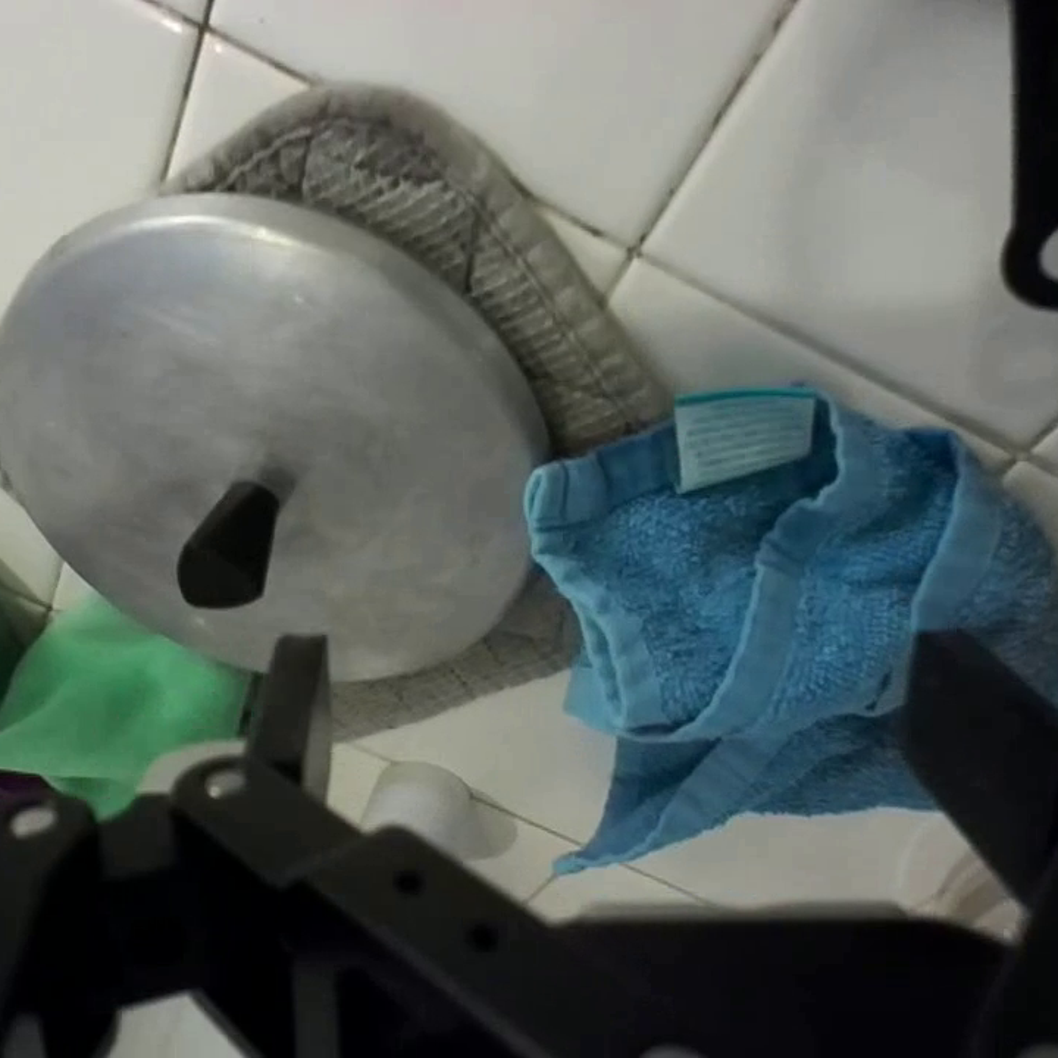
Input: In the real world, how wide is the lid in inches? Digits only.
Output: 5.8
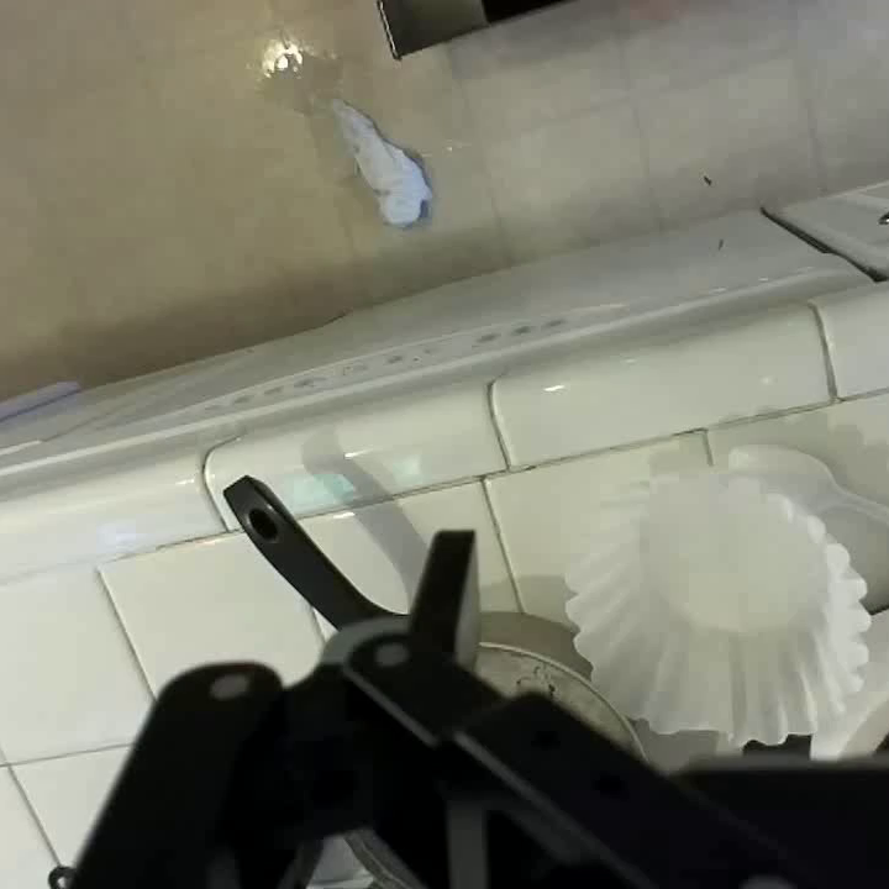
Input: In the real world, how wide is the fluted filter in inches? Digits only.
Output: 5.0
